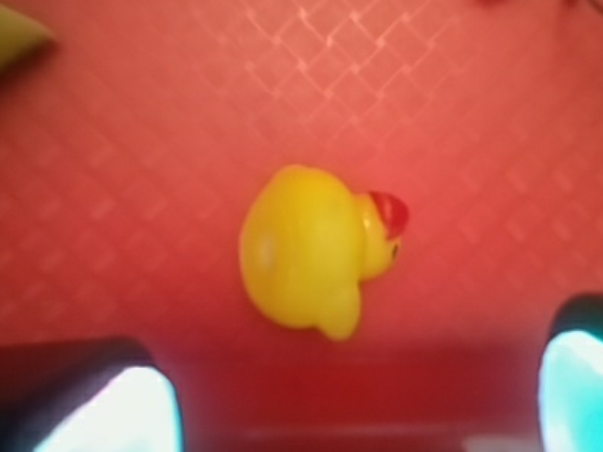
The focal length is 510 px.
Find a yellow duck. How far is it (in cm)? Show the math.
Pixel: (306, 265)
Endpoints: (286, 327), (342, 181)
Apparent size = √((342 - 286)² + (327 - 181)²) = 156 px
True size ≈ 3.0 cm
Depth = focal length × true size / apparent size = 510 × 3.0 / 156 = 9.8 cm
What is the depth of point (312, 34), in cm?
11.1
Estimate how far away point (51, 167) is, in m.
0.106
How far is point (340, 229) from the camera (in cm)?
9.3
